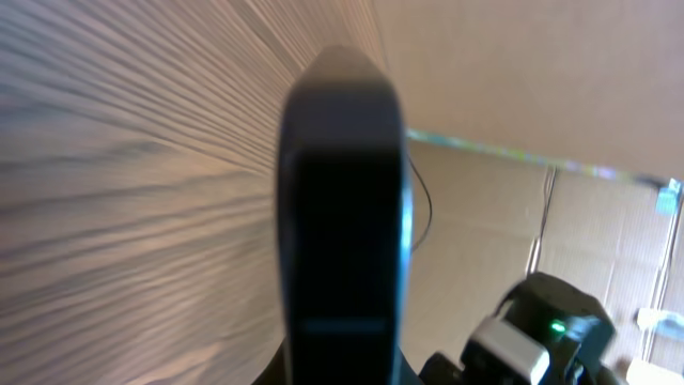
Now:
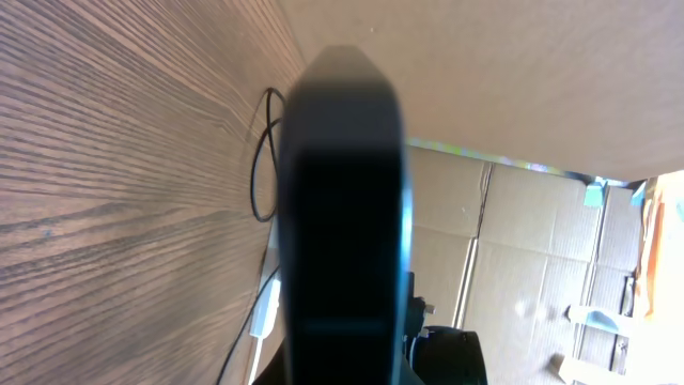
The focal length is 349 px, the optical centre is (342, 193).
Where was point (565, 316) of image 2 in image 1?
[634, 321]
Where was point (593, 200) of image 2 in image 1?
[666, 205]
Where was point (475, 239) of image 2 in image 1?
[537, 240]
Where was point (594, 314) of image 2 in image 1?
[666, 323]
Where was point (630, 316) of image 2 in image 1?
out of view
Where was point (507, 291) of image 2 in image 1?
hidden
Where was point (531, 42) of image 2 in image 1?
[601, 60]
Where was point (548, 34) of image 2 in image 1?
[617, 53]
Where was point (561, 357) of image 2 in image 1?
[629, 359]
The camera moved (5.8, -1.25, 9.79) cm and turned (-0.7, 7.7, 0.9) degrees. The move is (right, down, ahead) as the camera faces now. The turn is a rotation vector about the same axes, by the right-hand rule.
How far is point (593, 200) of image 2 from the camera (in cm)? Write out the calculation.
Match in image 1: (666, 205)
Lens distortion: small
Without the rotation = (666, 205) rotated by (0.7, -7.7, -0.9) degrees = (588, 195)
Disparity in x = 588 - 593 = -5 px, too small to triangulate
Estimated depth ≈ 92.5 cm
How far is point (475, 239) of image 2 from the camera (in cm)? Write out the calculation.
Match in image 1: (537, 240)
Lens distortion: small
Without the rotation = (537, 240) rotated by (0.7, -7.7, -0.9) degrees = (480, 230)
Disparity in y = 230 - 239 = -9 px, too small to triangulate
Estimated depth ≈ 95.0 cm
